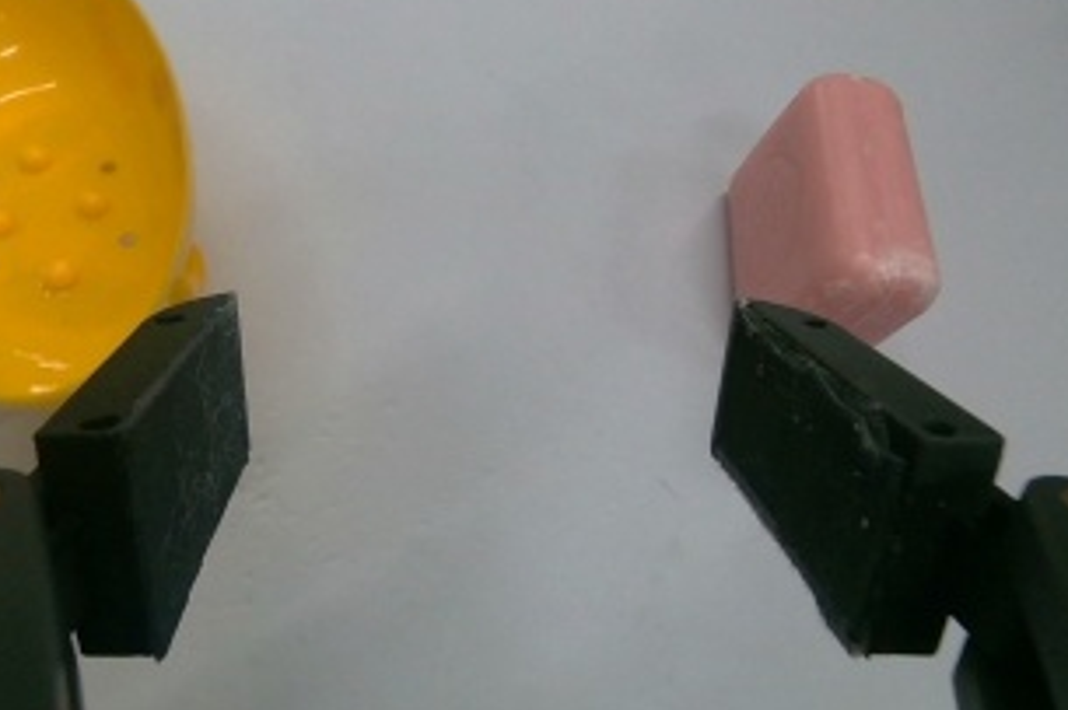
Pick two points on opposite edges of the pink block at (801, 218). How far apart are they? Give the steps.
Physical span ≈ 5.4 cm
Opposite edges: (730, 234), (918, 194)
Span in pixels = √((918 - 730)² + (234 - 194)²) = 192 px
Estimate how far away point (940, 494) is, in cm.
7.3
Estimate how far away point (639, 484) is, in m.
0.200
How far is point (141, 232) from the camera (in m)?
0.185
